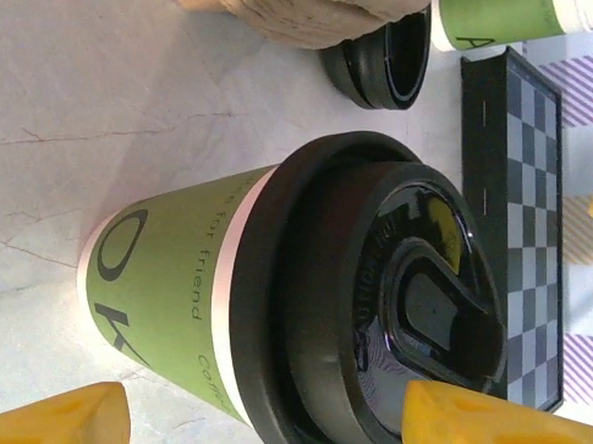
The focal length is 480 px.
Current distance from fingertips to the cup at (x=290, y=290) in inches? Round it. Answer: Distance from the fingertips to the cup at (x=290, y=290): 1in.
